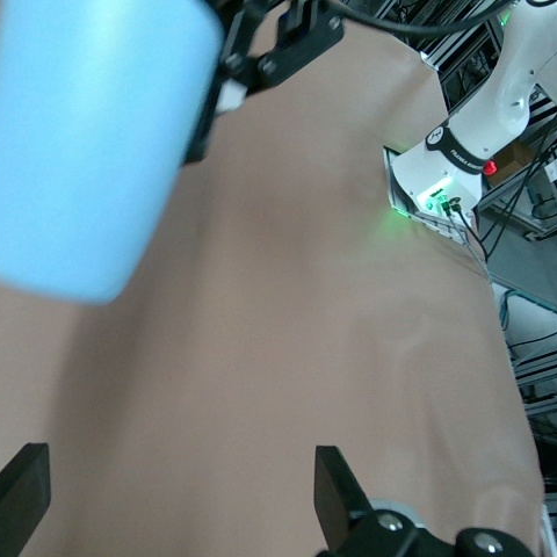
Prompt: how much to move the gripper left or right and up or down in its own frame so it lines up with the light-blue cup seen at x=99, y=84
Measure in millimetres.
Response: 46 millimetres left, 156 millimetres up

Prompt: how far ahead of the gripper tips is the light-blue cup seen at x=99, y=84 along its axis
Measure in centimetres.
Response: 7.4 centimetres

